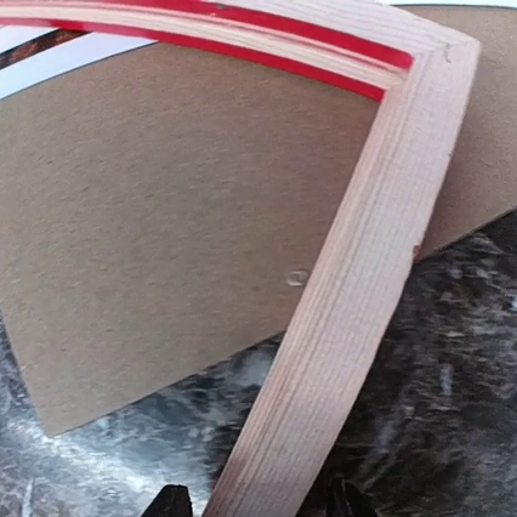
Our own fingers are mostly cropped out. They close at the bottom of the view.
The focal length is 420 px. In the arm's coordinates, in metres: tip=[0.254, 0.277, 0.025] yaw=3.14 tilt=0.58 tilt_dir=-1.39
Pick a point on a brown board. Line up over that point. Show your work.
Brown board: at (153, 187)
Where the gripper would land: (260, 497)
Error right in the image ≈ -0.033 m
Error up in the image ≈ 0.086 m
Image right, in the arm's axes = (cos(yaw), sin(yaw)) = (cos(3.14), sin(3.14)) = (-1.000, 0.002)
Image up, in the arm's axes = (-sin(yaw), cos(yaw)) = (-0.002, -1.000)
Move = error right × image right + error up × image up = -0.033 × (-1.000, 0.002) + 0.086 × (-0.002, -1.000) = (0.033, -0.086) m
New position = tip + move = (0.254, 0.277) + (0.033, -0.086) = (0.287, 0.191) m
Distance to move = √(0.033² + (-0.086)²) = 0.092 m
Already lined up (within 0.02 m)? 0.092 ≥ 0.02, so no
